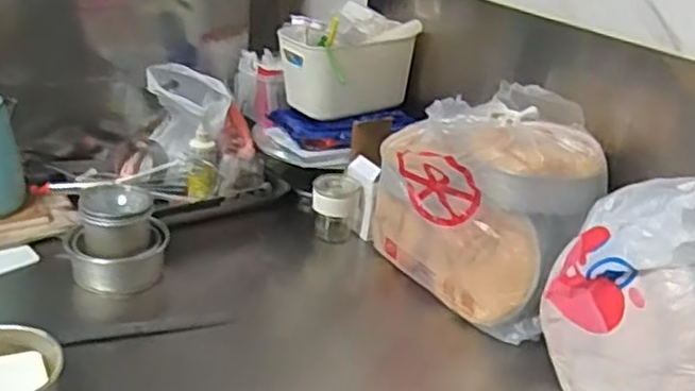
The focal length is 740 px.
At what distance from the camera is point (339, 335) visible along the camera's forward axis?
1.458 m

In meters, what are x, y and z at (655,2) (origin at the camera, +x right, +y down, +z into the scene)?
(0.440, -0.276, 1.060)

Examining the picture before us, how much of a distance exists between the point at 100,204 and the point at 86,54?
0.637 meters

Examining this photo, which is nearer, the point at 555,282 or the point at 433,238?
the point at 555,282

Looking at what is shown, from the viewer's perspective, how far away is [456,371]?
1.214m

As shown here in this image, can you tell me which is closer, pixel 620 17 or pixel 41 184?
pixel 620 17

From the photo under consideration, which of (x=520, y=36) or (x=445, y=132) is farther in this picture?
(x=520, y=36)

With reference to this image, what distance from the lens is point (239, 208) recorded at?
4.565ft

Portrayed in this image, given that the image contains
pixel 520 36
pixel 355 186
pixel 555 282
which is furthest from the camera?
pixel 520 36

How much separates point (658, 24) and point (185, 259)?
857mm

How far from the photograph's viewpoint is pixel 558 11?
3.962 feet

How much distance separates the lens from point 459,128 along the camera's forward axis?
1.124m

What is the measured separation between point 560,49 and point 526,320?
649mm

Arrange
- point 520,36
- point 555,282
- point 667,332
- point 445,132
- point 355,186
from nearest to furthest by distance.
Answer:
1. point 667,332
2. point 555,282
3. point 445,132
4. point 355,186
5. point 520,36

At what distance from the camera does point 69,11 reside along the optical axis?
1631 mm

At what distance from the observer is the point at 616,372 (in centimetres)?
93.7

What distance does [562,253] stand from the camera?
1.058 m

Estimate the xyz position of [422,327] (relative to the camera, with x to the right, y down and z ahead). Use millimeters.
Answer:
(129, 227, 1271)

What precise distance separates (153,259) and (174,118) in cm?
34.8

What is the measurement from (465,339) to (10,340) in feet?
2.231

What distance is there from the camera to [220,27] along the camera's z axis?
1.639 metres

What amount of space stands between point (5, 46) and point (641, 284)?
132.8 centimetres

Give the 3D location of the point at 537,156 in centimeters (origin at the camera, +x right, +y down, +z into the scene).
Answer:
(27.2, -5.6, 106.3)
